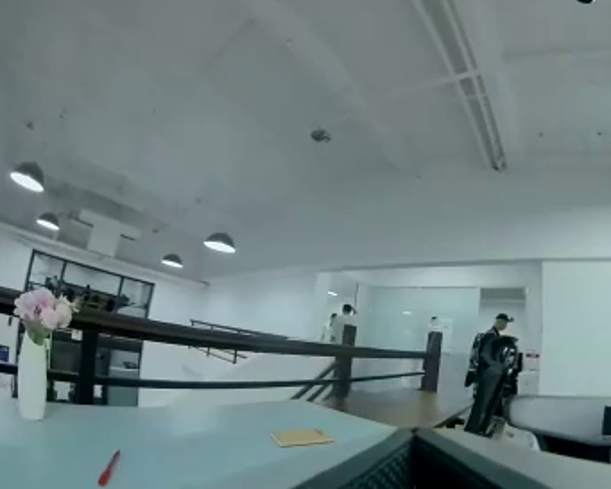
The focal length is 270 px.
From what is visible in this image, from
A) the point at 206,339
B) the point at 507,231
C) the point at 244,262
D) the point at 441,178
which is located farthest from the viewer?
the point at 244,262

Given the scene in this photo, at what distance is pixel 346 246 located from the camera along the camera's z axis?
4.41 metres

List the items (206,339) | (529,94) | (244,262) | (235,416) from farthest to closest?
(244,262), (529,94), (206,339), (235,416)

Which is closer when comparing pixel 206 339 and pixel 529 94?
pixel 206 339

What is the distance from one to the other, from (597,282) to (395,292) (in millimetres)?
4148

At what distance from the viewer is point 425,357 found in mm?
2661

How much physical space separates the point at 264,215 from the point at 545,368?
5855mm

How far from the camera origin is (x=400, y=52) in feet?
7.76

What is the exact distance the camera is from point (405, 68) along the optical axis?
250.7 cm

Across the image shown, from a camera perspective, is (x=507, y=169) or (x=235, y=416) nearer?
(x=235, y=416)

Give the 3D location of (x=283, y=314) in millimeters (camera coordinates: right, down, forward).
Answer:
(-466, 1366, 5480)

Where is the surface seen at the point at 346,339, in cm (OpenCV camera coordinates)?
(55.8, 139.8, 386.3)

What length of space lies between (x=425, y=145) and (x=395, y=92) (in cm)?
95.7

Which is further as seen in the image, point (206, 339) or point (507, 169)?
point (507, 169)

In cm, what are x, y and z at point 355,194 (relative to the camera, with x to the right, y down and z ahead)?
(80.5, -85.7, 459.7)

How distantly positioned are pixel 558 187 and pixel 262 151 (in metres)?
4.15

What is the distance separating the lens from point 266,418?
0.91m

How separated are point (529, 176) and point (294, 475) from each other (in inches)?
149.43

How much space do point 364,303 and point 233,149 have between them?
412.6cm

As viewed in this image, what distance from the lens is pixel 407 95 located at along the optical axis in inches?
108.55

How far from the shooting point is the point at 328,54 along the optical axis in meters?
2.62

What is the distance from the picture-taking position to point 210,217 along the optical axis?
664.8 cm

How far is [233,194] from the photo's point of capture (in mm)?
5712
